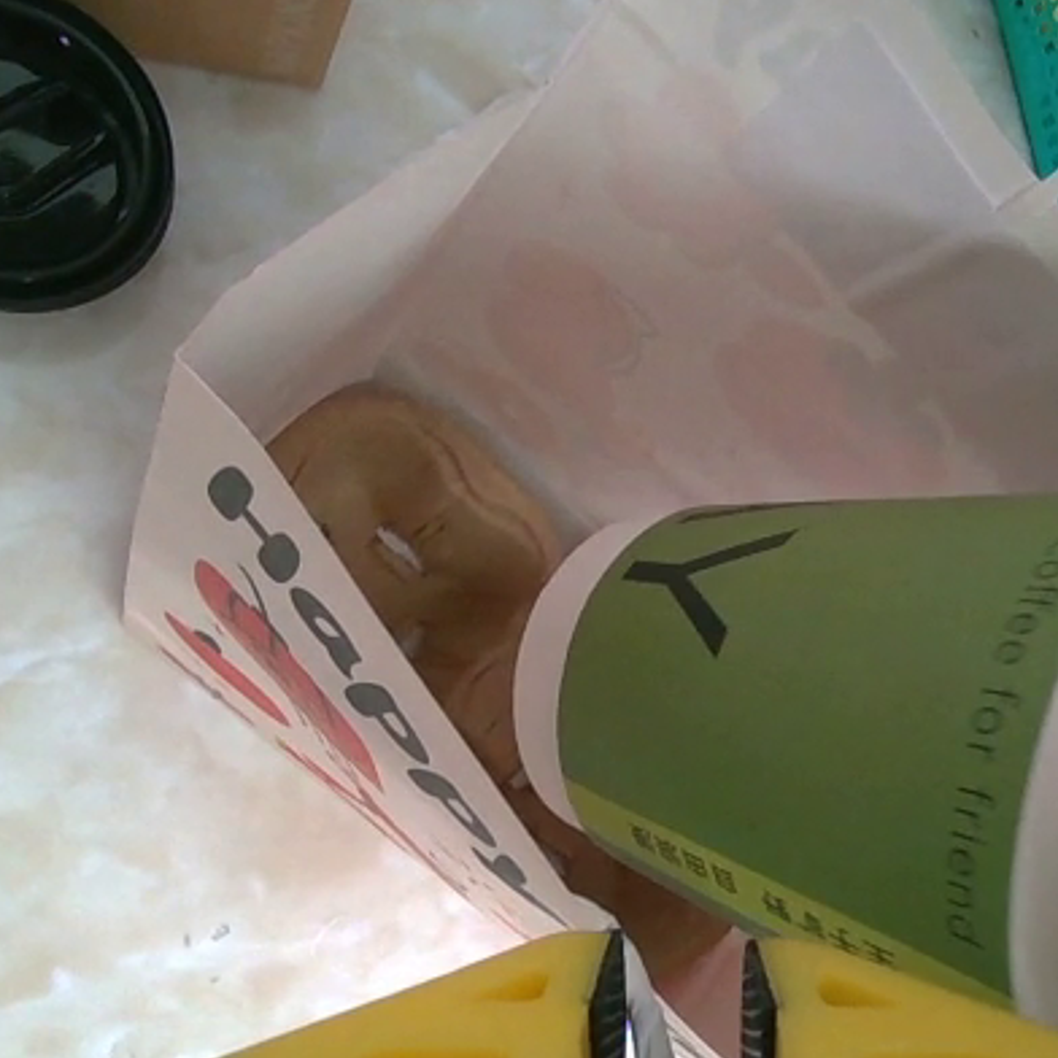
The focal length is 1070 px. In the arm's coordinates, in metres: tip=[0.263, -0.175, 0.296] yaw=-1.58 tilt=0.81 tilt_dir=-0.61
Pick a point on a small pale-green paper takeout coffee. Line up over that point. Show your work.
Small pale-green paper takeout coffee: at (913, 724)
Spot straight below the gripper: (223, 846)
Error right in the image ~ 0.033 m
Error up in the image ~ 0.024 m
Image right, in the arm's axes = (cos(yaw), sin(yaw)) = (cos(-1.58), sin(-1.58)) = (-0.009, -1.000)
Image up, in the arm's axes = (-sin(yaw), cos(yaw)) = (1.000, -0.009)
Move = error right * image right + error up * image up = 0.033 * (-0.009, -1.000) + 0.024 * (1.000, -0.009) = (0.024, -0.033) m
Target = tip + move = (0.263, -0.175) + (0.024, -0.033) = (0.287, -0.208) m
Length of the move = sqrt(0.024**2 + (-0.033)**2) = 0.041 m
Lined up before the move (within 0.02 m)? 0.041 >= 0.02, so no
